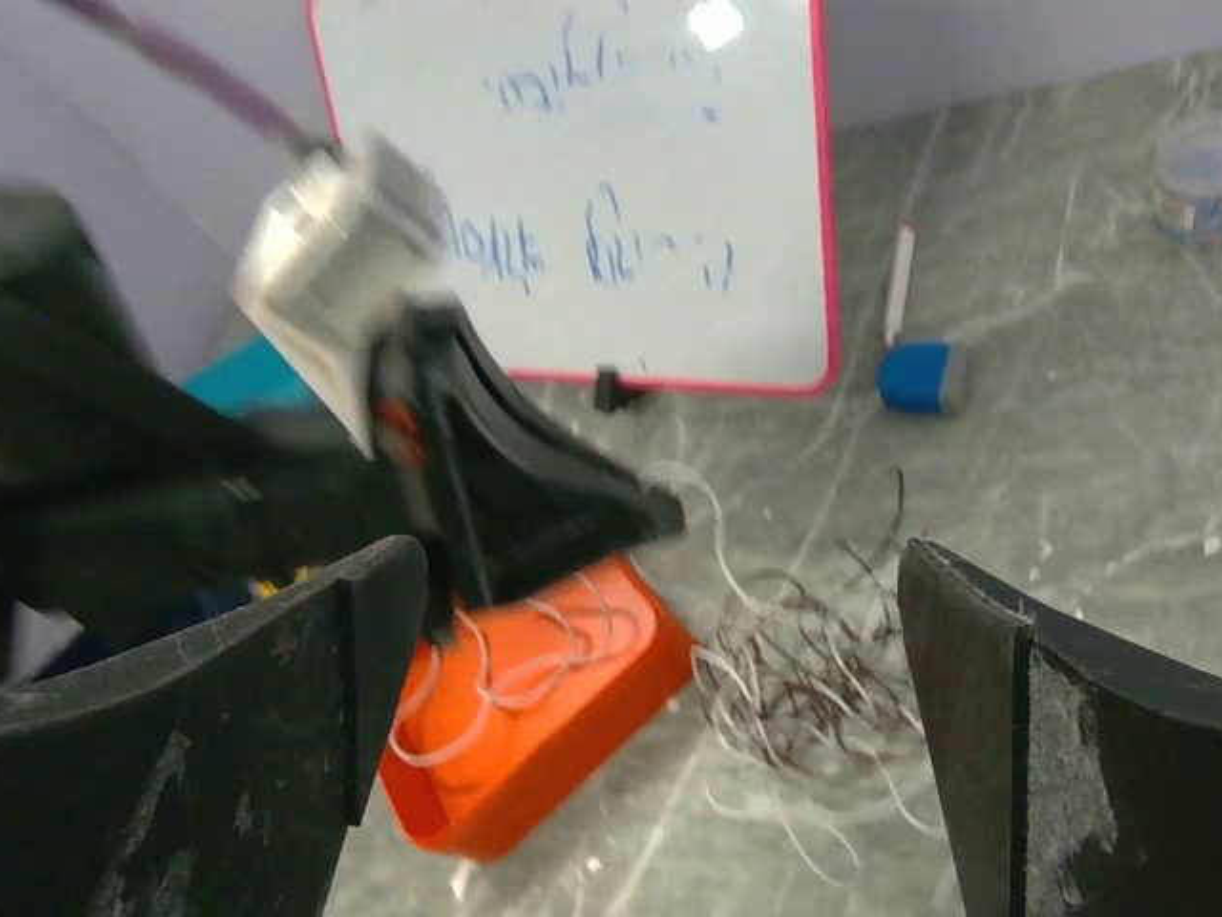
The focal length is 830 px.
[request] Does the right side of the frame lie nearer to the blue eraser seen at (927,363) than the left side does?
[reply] Yes.
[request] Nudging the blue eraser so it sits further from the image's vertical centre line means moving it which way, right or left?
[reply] Right.
